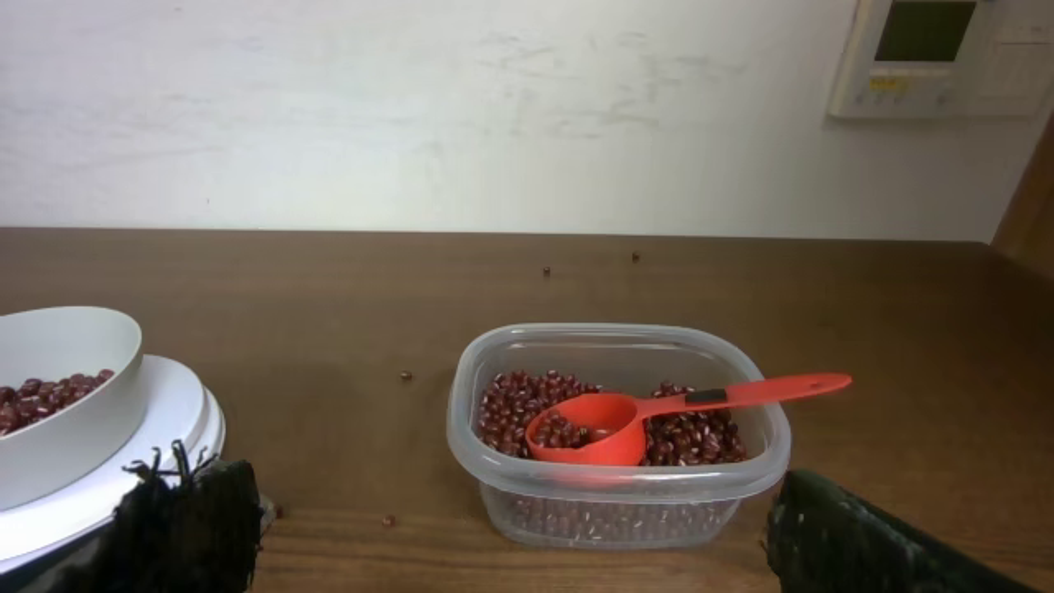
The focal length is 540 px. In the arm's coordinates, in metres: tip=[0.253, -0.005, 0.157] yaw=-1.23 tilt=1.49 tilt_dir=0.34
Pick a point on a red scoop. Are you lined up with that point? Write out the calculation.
Red scoop: pixel (634, 422)
Spot straight below the gripper: below the image
Offset right in the image ≈ 0.053 m
Offset up in the image ≈ 0.130 m
Image right, in the arm's axes = (cos(yaw), sin(yaw)) = (cos(-1.23), sin(-1.23)) = (0.334, -0.942)
Image up, in the arm's axes = (-sin(yaw), cos(yaw)) = (0.942, 0.334)
Move = offset right * image right + offset up * image up = 0.053 * (0.334, -0.942) + 0.130 * (0.942, 0.334) = (0.140, -0.007) m
New position = tip + move = (0.253, -0.005) + (0.140, -0.007) = (0.393, -0.012) m
Distance to move = sqrt(0.140^2 + (-0.007)^2) = 0.140 m
Lined up (within 0.02 m)? 0.140 >= 0.02, so no
